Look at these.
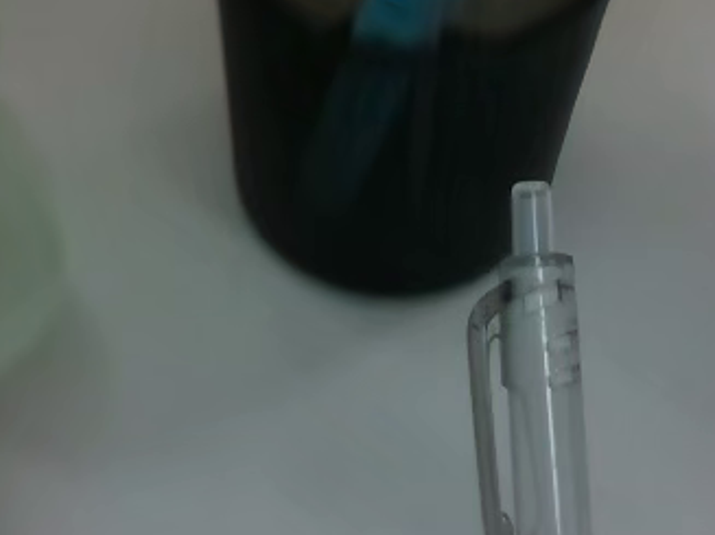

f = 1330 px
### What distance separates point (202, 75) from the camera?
About 14.1 in

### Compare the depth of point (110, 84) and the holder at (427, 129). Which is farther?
Point (110, 84)

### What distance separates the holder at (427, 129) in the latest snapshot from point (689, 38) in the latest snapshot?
About 5.3 in

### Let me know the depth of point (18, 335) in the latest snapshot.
About 11.8 in

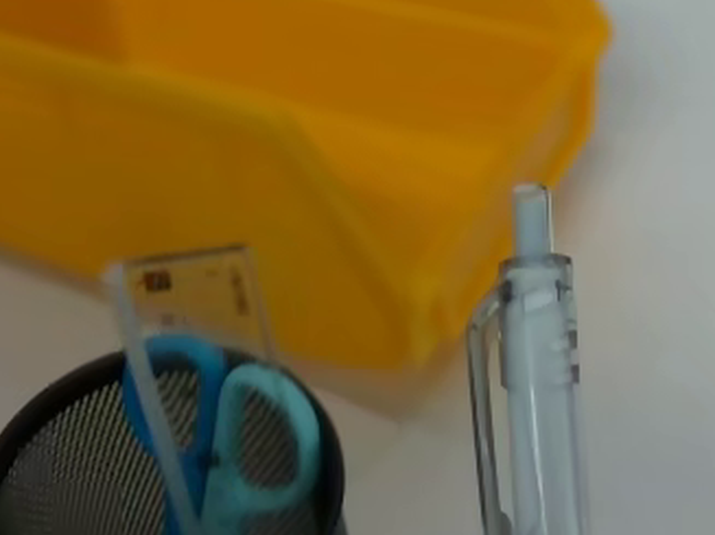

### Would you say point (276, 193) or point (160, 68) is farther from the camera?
Point (160, 68)

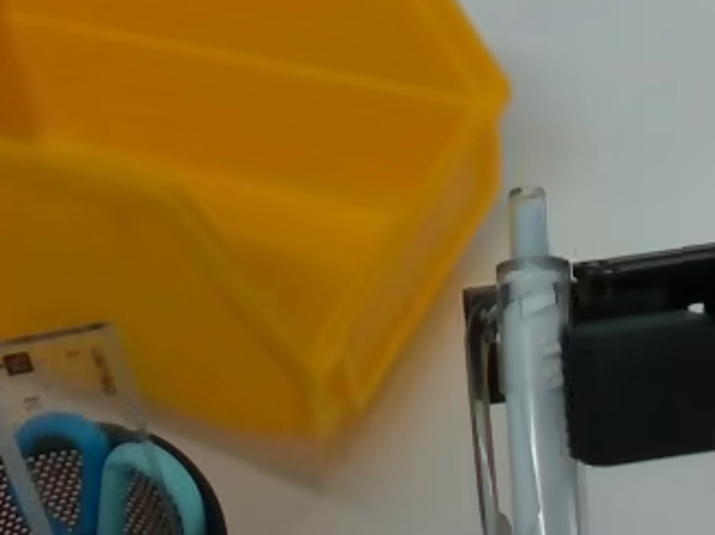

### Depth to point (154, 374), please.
About 16.5 in

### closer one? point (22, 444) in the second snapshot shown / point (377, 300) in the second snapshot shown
Point (22, 444) in the second snapshot shown

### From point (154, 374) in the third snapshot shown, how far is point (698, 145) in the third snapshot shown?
About 8.8 in

